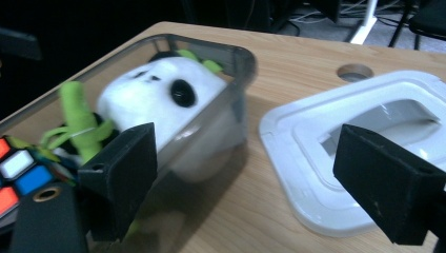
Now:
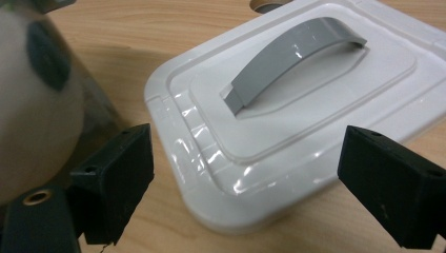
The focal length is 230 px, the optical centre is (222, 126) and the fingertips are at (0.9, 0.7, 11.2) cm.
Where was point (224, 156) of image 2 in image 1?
[322, 183]
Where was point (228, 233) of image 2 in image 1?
[324, 234]
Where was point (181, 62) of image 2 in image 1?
[286, 110]
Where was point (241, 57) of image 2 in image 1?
[334, 114]
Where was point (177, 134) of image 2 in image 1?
[285, 162]
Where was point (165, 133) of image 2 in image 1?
[276, 159]
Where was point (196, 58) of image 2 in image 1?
[297, 109]
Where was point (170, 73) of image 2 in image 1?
[278, 117]
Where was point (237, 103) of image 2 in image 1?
[332, 147]
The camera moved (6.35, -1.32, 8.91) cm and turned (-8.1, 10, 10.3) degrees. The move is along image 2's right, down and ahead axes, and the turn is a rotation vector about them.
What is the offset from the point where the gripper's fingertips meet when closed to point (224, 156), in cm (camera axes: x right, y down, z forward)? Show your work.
Same point in image 1: (322, 183)
Lens distortion: small
Without the rotation = (322, 183) rotated by (8.1, -10, -10.3) degrees = (281, 133)
Disparity in x = 281 - 224 = 57 px
Pixels from centre = 281 - 222 = 59 px
Depth = (focal length · move right - pixels from centre · move ahead) / disparity = (230 · 6.35 - 59 · 8.91) / 57 = (1460.5 - 525.69) / 57 = 934.81 / 57 = 16.4 cm
Right of the camera = (x - centre x) · depth / focal length = (224 - 222) · 16.4 / 230 = 0.1 cm
Down from the camera = (y - centre y) · depth / focal length = (156 - 126) · 16.4 / 230 = 2.1 cm
From the fingertips = (right, down, depth) - fingertips = (0.1, 2.1, 16.4) - (0.9, 0.7, 11.2) = (-0.8, 1.4, 5.2) cm
Between the fingers? no
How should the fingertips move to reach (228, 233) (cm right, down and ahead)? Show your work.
Same point in image 1: (324, 234)
Lens distortion: small
Without the rotation = (324, 234) rotated by (8.1, -10, -10.3) degrees = (288, 177)
Disparity in x = 288 - 228 = 60 px
Pixels from centre = 288 - 222 = 66 px
Depth = (focal length · move right - pixels from centre · move ahead) / disparity = (230 · 6.35 - 66 · 8.91) / 60 = (1460.5 - 588.06) / 60 = 872.44 / 60 = 14.5 cm
Right of the camera = (x - centre x) · depth / focal length = (228 - 222) · 14.5 / 230 = 0.4 cm
Down from the camera = (y - centre y) · depth / focal length = (233 - 126) · 14.5 / 230 = 6.7 cm
From the fingertips = (right, down, depth) - fingertips = (0.4, 6.7, 14.5) - (0.9, 0.7, 11.2) = (-0.5, 6.0, 3.3) cm
Between the fingers? no
